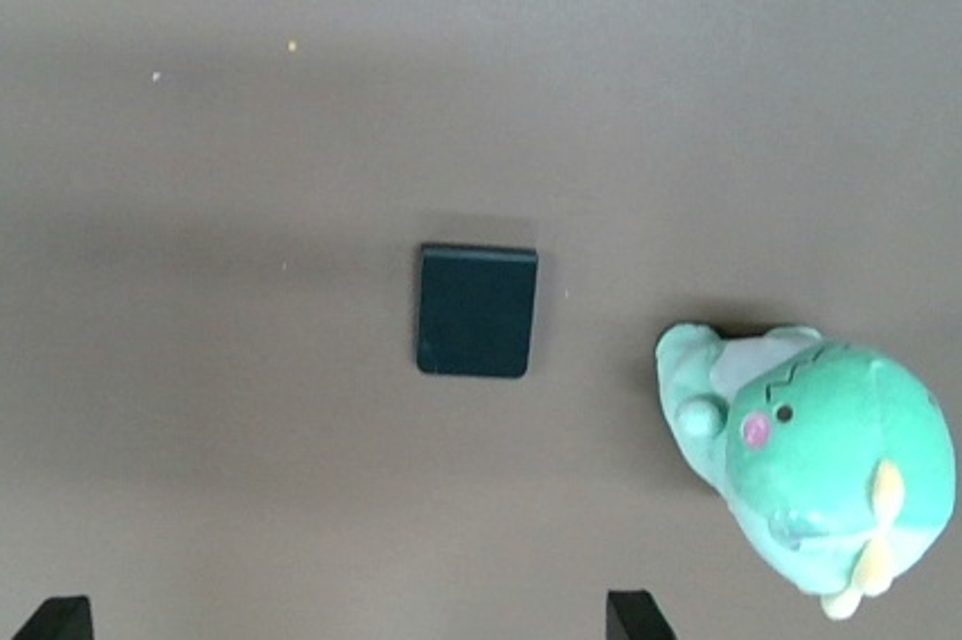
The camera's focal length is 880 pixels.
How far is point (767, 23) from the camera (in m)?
0.49
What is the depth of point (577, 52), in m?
0.50
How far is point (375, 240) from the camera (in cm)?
54.5
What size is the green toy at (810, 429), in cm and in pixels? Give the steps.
True size ≈ 15.1 cm
Edges: (737, 338), (916, 562)
Size in pixels = √((916 − 737)² + (562 − 338)²) = 287 px
